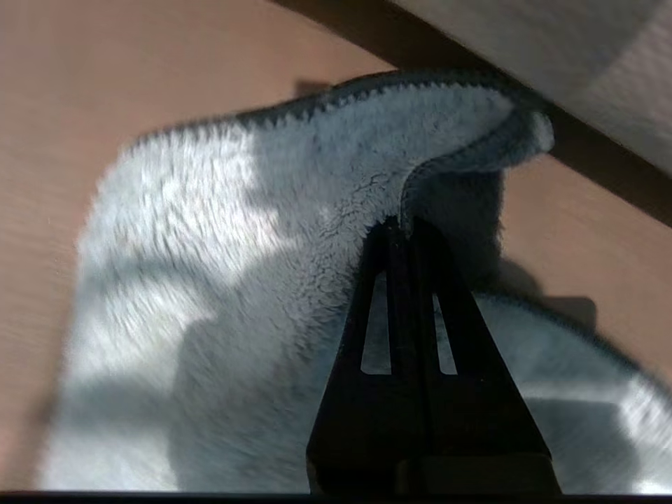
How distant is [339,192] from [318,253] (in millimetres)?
17

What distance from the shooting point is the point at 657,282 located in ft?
0.458

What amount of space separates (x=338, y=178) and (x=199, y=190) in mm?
35

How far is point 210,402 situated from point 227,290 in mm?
31

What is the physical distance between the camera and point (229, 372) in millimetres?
124

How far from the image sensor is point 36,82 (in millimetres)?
128

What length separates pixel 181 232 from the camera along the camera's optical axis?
0.119 metres

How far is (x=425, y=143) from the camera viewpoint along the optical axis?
4.45 inches

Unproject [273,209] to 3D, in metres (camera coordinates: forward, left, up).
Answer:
(0.118, 0.016, 0.011)

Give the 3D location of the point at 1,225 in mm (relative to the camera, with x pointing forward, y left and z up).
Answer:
(126, 88, 7)

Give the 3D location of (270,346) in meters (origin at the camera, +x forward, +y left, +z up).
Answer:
(0.123, 0.017, -0.025)

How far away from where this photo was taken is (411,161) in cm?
11.4

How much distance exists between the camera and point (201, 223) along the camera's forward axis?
0.389 feet

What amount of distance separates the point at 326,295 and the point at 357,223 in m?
0.021

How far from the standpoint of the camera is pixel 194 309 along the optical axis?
0.122 meters

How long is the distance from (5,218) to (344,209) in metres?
0.090

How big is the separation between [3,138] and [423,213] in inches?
4.39

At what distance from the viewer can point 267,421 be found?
12.4cm
